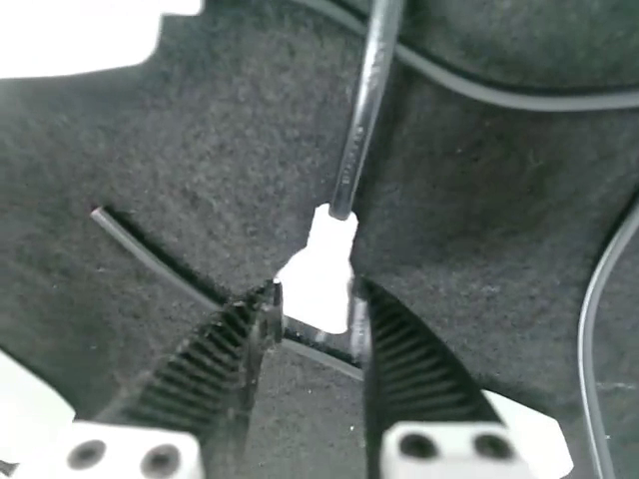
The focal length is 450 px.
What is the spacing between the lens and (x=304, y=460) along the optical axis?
0.686ft

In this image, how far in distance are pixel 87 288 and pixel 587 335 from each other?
161 millimetres

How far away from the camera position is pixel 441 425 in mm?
80

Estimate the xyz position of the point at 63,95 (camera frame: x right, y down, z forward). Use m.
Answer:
(-0.057, -0.031, 0.103)

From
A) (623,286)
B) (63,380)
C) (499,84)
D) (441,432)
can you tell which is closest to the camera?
(441,432)

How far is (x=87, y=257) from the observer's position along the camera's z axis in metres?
0.134

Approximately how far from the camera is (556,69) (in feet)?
0.317

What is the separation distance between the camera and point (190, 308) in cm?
14.7

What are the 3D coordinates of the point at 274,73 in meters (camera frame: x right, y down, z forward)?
(-0.009, -0.035, 0.099)

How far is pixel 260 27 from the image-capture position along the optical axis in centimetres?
9.3

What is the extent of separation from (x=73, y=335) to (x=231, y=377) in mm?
92

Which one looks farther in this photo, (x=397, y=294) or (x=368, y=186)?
(x=397, y=294)

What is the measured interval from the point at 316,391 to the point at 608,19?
14.6 cm

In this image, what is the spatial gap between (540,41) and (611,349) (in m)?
0.113

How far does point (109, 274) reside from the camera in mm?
139

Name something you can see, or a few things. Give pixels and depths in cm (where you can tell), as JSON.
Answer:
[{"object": "small white plug", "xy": [322, 275]}, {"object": "black cloth", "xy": [201, 150], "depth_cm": 11.1}]

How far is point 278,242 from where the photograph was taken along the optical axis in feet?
0.421

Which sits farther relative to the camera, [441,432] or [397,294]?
[397,294]
